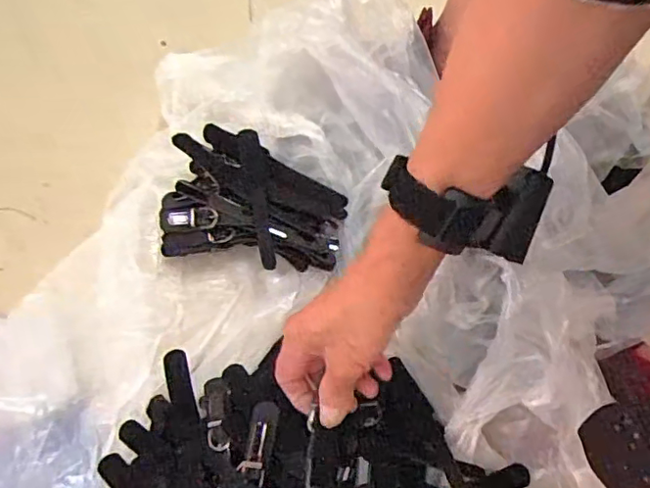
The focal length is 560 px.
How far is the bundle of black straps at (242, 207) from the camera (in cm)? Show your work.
Edge pixels: (160, 204), (347, 204)
Real size ≈ 15.3 cm
Size in pixels = 347 − 160 = 187 px
Distance = focal length × real size / size in pixels = 560 × 15.3 / 187 = 45.8 cm
